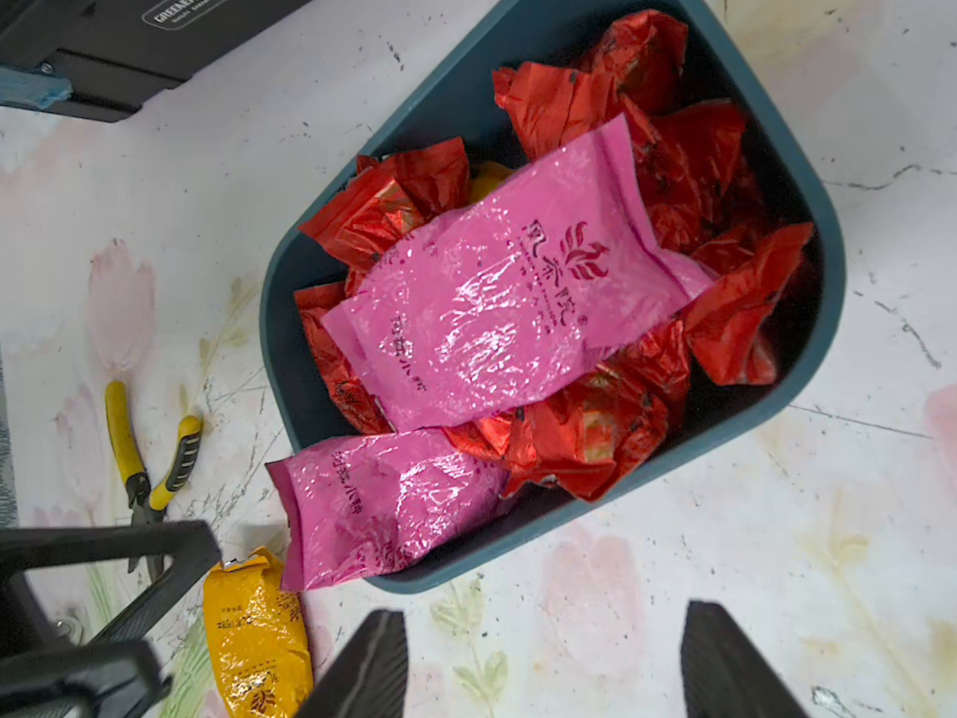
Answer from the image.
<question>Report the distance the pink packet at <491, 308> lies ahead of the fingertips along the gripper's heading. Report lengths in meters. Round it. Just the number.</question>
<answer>0.10</answer>
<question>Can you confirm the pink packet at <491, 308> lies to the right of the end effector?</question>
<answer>no</answer>
